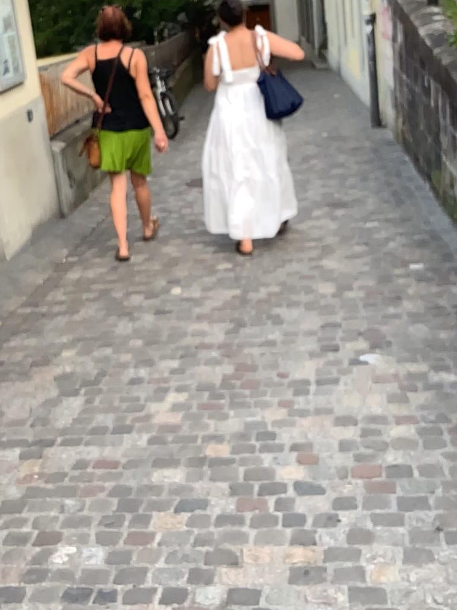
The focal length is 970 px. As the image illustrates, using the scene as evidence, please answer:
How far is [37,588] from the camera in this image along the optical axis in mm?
2723

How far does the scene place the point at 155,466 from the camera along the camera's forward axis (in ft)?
11.2

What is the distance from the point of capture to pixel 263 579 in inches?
106

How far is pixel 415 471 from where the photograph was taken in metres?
3.21

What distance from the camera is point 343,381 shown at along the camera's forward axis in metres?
4.03

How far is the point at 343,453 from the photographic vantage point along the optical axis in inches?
133

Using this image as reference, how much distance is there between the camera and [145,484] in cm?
328
